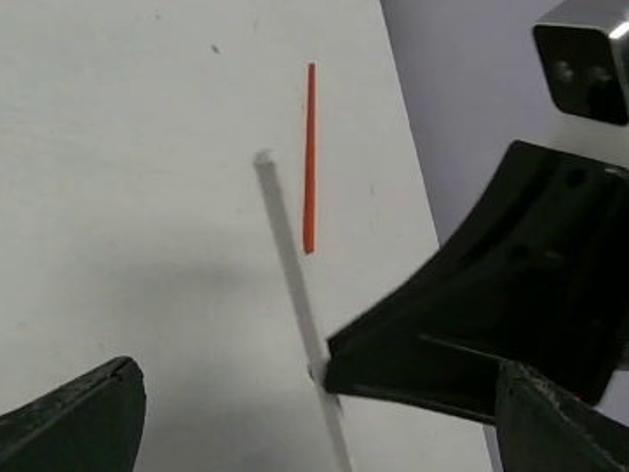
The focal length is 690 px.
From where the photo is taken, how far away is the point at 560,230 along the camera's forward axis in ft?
0.757

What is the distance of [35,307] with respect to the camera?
0.288 metres

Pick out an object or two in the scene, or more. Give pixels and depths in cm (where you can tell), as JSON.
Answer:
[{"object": "pale chopstick", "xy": [293, 283]}, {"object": "red chopstick", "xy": [309, 159], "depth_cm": 55.0}]

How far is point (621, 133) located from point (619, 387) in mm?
592

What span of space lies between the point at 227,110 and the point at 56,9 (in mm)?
136

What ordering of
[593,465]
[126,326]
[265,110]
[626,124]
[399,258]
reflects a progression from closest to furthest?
[593,465], [626,124], [126,326], [265,110], [399,258]

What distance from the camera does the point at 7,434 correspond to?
98mm

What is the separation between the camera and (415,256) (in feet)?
2.344

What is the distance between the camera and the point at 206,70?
0.456 meters

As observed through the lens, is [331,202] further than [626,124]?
Yes

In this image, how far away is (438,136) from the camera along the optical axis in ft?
2.842

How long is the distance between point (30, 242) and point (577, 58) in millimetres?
231

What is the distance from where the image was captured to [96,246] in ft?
1.076

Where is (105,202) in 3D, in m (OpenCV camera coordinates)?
(-0.102, -0.016, 0.341)

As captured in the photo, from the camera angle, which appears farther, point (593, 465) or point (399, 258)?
point (399, 258)

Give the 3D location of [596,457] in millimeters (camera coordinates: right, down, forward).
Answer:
(37, 29, 87)

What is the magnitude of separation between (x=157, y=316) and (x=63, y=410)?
244 millimetres

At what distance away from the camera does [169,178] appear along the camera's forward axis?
39.2 cm
